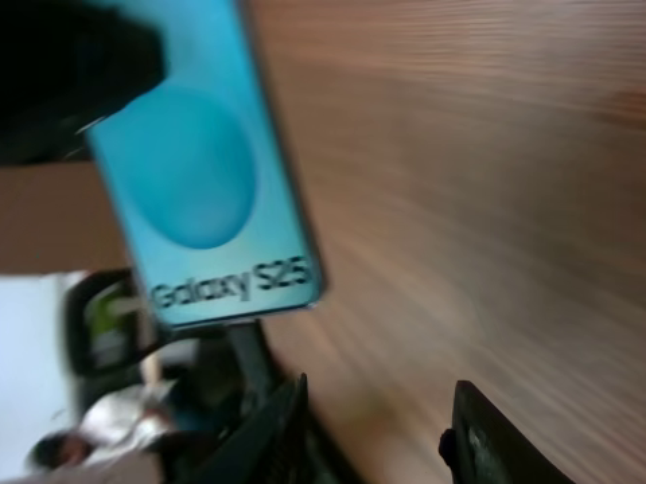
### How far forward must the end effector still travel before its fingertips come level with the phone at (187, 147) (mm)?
The phone at (187, 147): 63 mm.

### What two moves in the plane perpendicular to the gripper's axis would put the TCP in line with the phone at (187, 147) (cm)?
It's 6.0 cm left and 4.1 cm up.

